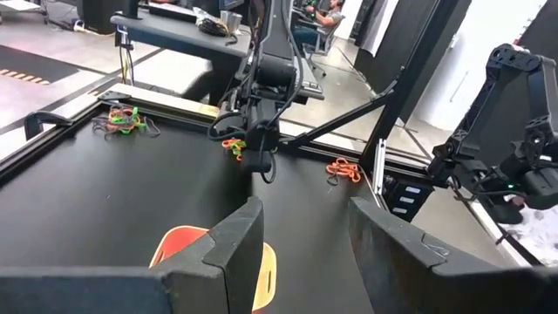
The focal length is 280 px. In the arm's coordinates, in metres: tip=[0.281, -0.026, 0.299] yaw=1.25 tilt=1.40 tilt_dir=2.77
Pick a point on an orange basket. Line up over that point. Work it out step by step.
Orange basket: pixel (183, 235)
Going straight down, the gripper lands: below the image
Gap right in the image: about -0.082 m
Gap up in the image: about 0.203 m
Image right, in the arm's axes = (cos(yaw), sin(yaw)) = (cos(1.25), sin(1.25)) = (0.315, 0.949)
Image up, in the arm's axes = (-sin(yaw), cos(yaw)) = (-0.949, 0.315)
Move = gap right * image right + gap up * image up = -0.082 * (0.315, 0.949) + 0.203 * (-0.949, 0.315) = (-0.218, -0.014) m
New position = tip + move = (0.281, -0.026) + (-0.218, -0.014) = (0.063, -0.040) m
Distance to move = sqrt((-0.218)^2 + (-0.014)^2) = 0.218 m
Lined up to begin with (within 0.02 m)? 0.218 >= 0.02, so no
